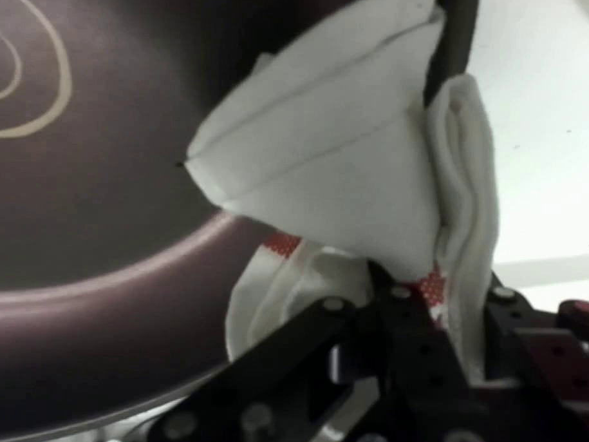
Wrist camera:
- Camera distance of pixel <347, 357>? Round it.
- 12 centimeters
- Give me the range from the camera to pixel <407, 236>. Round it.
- 14 centimeters
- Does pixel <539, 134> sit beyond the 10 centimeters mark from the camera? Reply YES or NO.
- YES
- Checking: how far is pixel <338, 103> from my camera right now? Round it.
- 13 centimeters
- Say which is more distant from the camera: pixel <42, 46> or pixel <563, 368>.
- Pixel <42, 46>
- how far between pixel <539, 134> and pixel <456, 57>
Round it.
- 15 centimeters
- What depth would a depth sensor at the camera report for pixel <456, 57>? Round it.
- 14 centimeters
